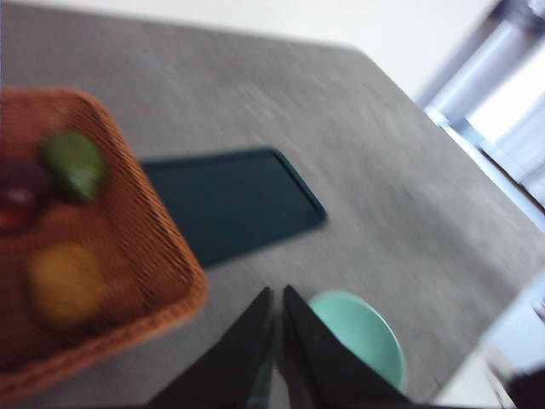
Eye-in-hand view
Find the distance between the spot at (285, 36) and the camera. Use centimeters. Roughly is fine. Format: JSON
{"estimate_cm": 96}

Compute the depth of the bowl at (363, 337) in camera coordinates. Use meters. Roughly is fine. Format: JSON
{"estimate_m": 0.43}

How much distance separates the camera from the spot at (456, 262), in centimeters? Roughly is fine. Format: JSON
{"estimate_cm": 66}

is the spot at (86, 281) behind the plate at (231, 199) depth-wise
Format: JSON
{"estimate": false}

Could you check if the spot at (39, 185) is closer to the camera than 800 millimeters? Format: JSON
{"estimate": true}

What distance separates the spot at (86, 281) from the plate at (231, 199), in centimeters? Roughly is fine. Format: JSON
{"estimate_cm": 23}

